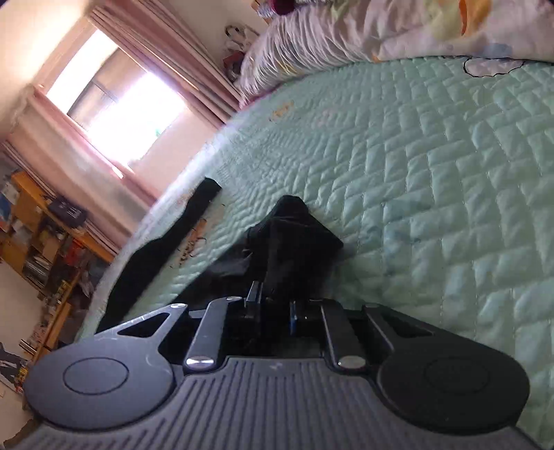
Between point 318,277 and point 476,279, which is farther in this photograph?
point 318,277

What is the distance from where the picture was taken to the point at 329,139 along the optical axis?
252 mm

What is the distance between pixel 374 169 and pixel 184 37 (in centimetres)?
253.3

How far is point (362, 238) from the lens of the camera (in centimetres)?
13.9

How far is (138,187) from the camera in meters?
2.235

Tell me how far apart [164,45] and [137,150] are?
1068 millimetres

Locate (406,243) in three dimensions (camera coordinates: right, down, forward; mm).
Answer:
(63, 9, 116)

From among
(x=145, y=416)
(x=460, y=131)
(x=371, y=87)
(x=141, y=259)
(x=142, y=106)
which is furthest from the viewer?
(x=142, y=106)

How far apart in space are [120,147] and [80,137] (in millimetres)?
461

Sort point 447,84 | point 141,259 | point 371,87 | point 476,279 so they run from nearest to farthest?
1. point 476,279
2. point 447,84
3. point 371,87
4. point 141,259

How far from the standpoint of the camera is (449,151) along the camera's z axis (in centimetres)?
12.6

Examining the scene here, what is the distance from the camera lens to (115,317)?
1.431ft

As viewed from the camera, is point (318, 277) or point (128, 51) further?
point (128, 51)

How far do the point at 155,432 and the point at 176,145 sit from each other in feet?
8.499

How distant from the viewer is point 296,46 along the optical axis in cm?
48.7

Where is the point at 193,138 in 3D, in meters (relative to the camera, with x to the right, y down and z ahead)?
(-0.811, -0.834, 2.311)

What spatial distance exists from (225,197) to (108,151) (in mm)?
2422

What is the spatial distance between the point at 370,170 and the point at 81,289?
2870 mm

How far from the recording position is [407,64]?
0.240 meters

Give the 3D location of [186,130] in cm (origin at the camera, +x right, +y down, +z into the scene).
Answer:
(-87.9, -91.2, 226.7)

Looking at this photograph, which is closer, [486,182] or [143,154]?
[486,182]

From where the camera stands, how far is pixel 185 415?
0.124 ft

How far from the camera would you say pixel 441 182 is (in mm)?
120
